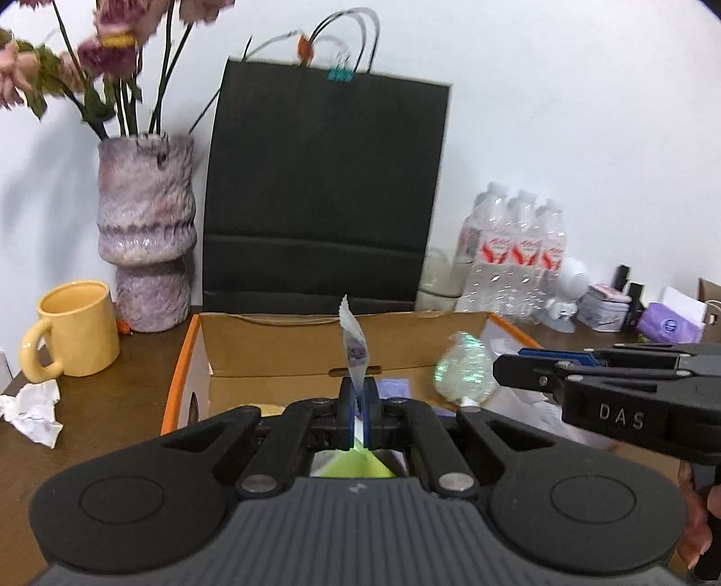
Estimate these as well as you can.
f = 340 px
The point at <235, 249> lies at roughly 0.35 metres from the camera.
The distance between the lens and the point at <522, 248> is 0.48 metres.
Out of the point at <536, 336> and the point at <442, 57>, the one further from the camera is the point at <536, 336>.
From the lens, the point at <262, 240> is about 0.35 metres away.
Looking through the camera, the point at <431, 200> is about 0.36 metres away.
